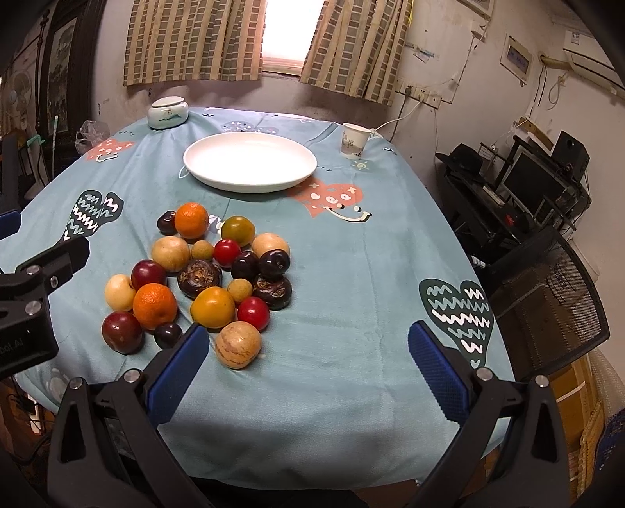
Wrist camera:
Q1. Where in the image can you see a plate?
A1. <250, 161>

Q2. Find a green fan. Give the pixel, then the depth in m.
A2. I don't see the green fan anywhere in the frame.

Q3. Locate the cup with one point.
A3. <354, 140>

